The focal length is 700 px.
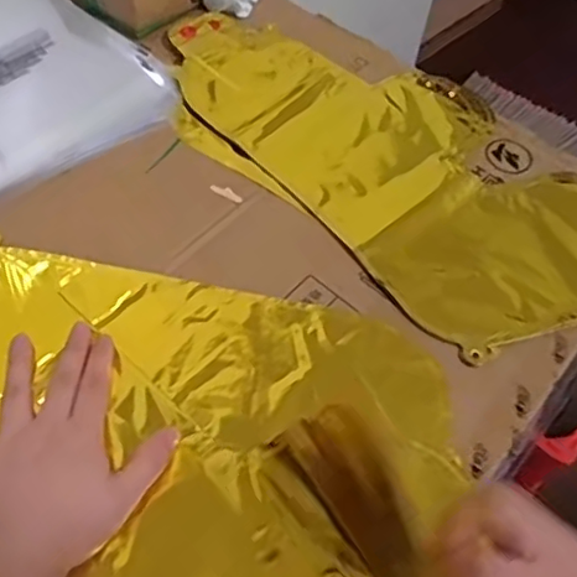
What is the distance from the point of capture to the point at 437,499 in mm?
423

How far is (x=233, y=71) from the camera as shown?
1.965 ft

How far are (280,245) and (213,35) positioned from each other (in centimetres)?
24.1

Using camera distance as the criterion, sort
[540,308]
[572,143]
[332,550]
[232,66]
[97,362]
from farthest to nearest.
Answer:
[572,143] > [232,66] > [540,308] > [97,362] > [332,550]

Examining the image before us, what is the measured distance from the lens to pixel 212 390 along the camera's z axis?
444 millimetres

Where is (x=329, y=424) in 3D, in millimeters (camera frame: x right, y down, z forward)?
(25, 82, 437)

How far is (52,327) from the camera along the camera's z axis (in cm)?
45.6

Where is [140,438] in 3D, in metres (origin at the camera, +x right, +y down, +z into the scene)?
(-0.089, 0.089, 0.423)

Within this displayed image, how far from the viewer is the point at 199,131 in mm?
564

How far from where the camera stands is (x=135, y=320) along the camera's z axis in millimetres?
468

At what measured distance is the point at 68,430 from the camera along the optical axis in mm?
406

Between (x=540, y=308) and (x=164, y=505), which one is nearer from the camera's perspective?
(x=164, y=505)

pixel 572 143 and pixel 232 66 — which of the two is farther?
pixel 572 143

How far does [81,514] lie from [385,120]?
391mm

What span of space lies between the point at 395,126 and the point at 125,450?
34.4 centimetres

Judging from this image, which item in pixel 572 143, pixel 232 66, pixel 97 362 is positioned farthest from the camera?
pixel 572 143

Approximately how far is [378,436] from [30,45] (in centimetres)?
46.5

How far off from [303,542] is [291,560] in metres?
0.011

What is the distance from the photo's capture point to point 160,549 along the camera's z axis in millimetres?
395

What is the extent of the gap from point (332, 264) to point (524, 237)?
0.481ft

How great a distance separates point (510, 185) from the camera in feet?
1.822

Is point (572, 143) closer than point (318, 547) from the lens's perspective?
No

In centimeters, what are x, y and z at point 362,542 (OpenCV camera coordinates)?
(3.9, 13.7, 39.4)
